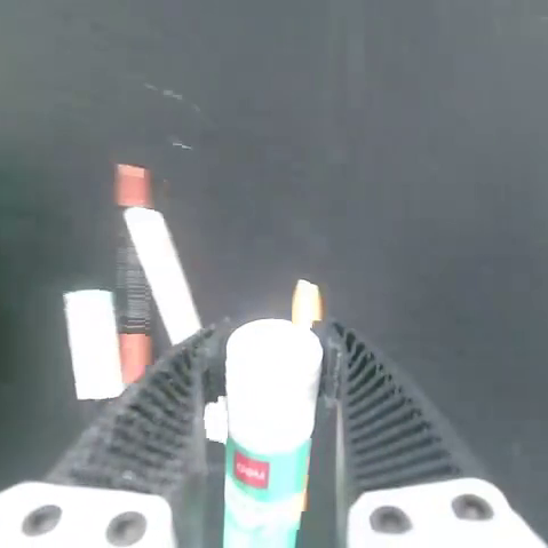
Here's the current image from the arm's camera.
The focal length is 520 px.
After turning this image 90 degrees to the right, is the white bar at x=89, y=308 in the bottom or top half?
1) bottom
2) top
2
If I tell someone standing where the camera is to look left of the white bar at x=89, y=308 to find the glue stick at x=272, y=354, is that correct advice?
1) no
2) yes
1
Towing the glue stick at x=272, y=354 and the white bar at x=89, y=308 away from the lens together, is the white bar at x=89, y=308 the trailing one?
1) no
2) yes
1
If the true camera distance of the white bar at x=89, y=308 were mistakenly recorded as the distance of the glue stick at x=272, y=354, would the recorded value for the glue stick at x=272, y=354 be too high or too low?
1) too high
2) too low
1
